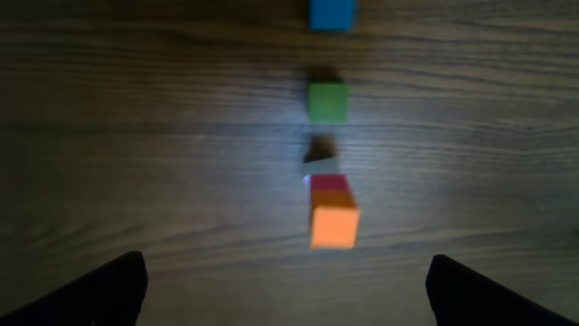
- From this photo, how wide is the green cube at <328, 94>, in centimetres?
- 2.6 cm.
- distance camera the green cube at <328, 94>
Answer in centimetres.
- 19.0 cm.
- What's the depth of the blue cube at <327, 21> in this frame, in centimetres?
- 17.6 cm.
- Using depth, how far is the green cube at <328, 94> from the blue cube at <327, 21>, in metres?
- 0.043 m.
